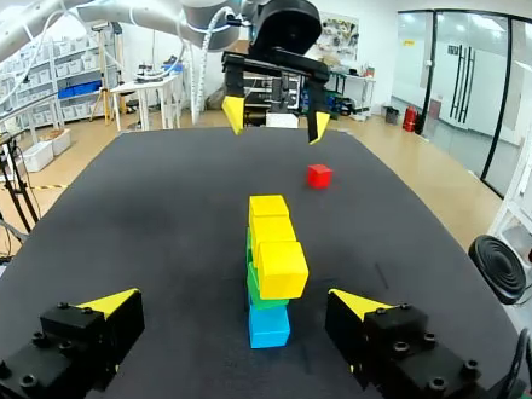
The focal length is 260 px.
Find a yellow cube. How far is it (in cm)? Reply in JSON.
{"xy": [282, 270], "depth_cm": 16.1}
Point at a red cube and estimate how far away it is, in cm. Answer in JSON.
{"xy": [321, 175], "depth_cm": 41.7}
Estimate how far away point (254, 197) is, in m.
0.234
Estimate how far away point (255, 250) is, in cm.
19.0
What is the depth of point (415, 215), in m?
0.363
